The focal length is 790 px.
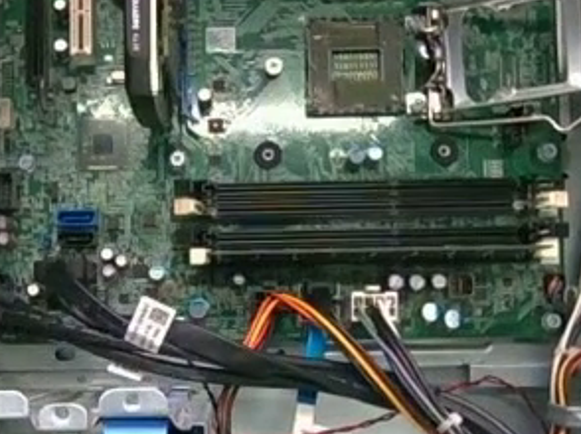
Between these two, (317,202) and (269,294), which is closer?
(269,294)

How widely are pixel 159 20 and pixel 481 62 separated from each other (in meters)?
0.148

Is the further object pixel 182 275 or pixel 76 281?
pixel 182 275

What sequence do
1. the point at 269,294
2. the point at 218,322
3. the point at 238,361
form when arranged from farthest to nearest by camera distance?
the point at 218,322, the point at 269,294, the point at 238,361

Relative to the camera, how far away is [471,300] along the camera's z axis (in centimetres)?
34.2

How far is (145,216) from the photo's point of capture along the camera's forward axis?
13.16 inches

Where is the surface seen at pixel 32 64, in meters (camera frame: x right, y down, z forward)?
(-0.111, -0.066, 0.337)

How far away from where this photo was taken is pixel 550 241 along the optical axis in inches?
13.04

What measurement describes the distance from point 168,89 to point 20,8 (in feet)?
0.306

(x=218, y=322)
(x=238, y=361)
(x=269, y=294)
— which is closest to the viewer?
(x=238, y=361)

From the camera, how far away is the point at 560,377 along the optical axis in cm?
32.3

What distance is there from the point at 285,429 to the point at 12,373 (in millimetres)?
123

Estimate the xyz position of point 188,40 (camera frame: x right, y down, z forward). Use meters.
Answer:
(-0.045, -0.076, 0.349)

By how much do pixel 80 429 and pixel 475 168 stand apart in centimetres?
22.1

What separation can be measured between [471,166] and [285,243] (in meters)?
0.088

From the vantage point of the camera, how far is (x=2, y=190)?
1.067 feet

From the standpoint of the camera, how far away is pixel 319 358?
29.0 cm

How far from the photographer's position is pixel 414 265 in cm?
33.7

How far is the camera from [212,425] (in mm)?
220

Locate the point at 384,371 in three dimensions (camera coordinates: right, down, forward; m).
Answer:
(0.034, 0.056, 0.285)

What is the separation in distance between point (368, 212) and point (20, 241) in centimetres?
14.8

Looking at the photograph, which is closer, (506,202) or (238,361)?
(238,361)

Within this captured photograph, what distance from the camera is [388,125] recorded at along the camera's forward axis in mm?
351
